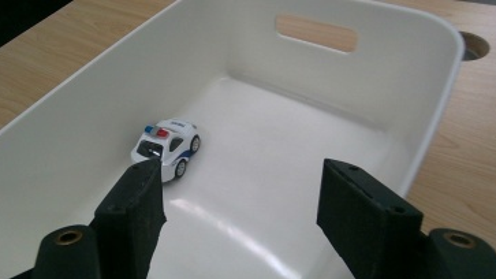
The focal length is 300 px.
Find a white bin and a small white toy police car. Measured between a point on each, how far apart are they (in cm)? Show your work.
White bin: pixel (291, 103), depth ≈ 28.2 cm
Small white toy police car: pixel (168, 141), depth ≈ 23.3 cm
Difference in the image plane ≈ 11.6 cm
Depth difference = 28.2 - 23.3 = 4.9 cm
Straight-line distance = sqrt(difference in the image plane^2 + depth difference^2) = sqrt(11.6^2 + 4.9^2) = 12.6 cm
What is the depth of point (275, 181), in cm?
23.6
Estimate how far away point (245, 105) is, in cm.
28.9
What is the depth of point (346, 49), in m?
0.319
